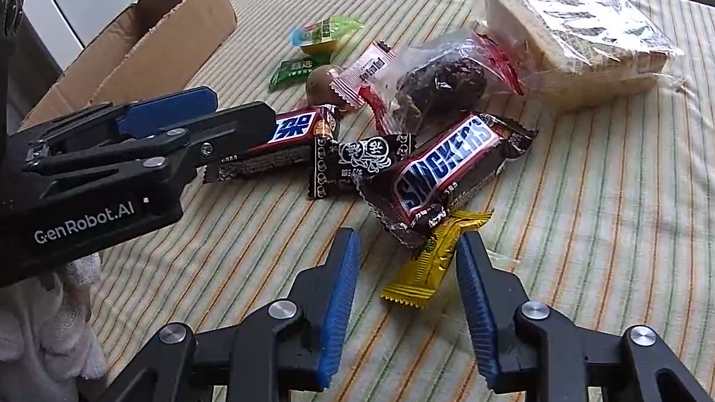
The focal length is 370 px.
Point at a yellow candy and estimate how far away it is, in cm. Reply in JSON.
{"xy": [422, 272], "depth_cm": 12.8}
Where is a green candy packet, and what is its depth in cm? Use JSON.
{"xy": [293, 70], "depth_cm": 24.0}
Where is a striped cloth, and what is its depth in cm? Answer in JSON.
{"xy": [711, 211], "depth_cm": 12.1}
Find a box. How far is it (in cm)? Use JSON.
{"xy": [156, 43], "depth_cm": 23.1}
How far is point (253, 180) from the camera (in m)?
0.19
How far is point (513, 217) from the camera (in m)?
0.15
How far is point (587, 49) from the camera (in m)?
0.15
